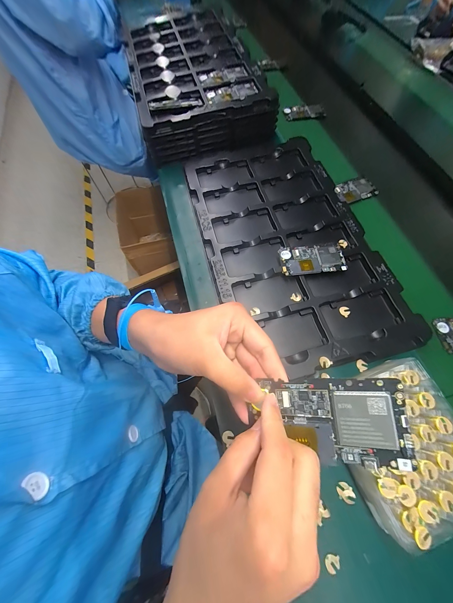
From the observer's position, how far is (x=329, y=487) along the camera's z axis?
308 millimetres

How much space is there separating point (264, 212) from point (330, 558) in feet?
1.88

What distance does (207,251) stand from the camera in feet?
1.47

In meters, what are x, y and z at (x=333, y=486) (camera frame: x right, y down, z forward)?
(0.150, 0.261, 0.309)

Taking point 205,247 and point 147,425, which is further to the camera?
point 205,247

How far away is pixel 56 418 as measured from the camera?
0.19 m

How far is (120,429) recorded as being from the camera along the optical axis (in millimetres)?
262

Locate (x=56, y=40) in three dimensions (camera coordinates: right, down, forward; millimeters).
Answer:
(-516, -795, 666)

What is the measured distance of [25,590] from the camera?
14.7 cm

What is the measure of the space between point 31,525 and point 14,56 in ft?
3.85

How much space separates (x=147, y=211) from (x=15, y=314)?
1134 millimetres

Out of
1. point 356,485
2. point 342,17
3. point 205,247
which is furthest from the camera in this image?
point 342,17

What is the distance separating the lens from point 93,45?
753 millimetres

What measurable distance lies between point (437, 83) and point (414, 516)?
1280mm

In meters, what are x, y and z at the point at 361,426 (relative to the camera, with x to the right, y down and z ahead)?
(0.108, 0.100, 0.175)

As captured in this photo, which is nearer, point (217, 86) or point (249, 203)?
point (249, 203)

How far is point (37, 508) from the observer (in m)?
0.16

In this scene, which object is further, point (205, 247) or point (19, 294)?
point (205, 247)

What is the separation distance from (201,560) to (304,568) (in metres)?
0.06

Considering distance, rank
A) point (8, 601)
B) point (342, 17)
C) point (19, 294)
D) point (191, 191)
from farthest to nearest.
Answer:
point (342, 17) → point (191, 191) → point (19, 294) → point (8, 601)

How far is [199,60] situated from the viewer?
62.1cm

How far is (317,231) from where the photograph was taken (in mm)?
471

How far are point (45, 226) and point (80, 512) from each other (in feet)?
5.14
